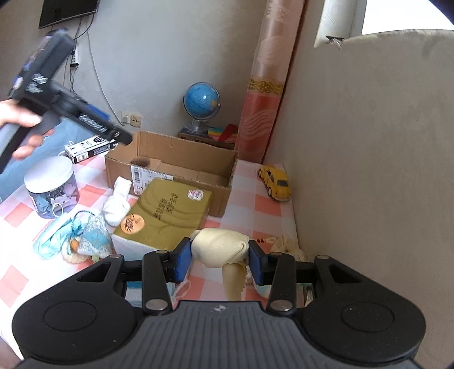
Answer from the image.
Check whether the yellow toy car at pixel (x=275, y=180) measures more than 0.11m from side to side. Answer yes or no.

no

